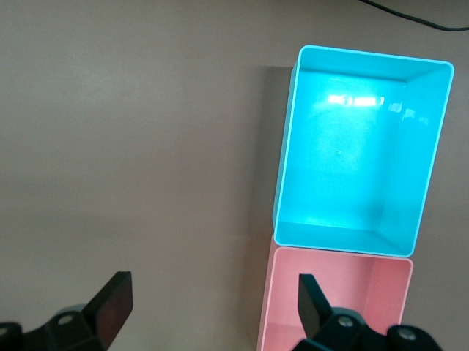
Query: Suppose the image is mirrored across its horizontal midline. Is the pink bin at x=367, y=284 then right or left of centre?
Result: right
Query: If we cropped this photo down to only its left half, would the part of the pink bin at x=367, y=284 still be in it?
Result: no
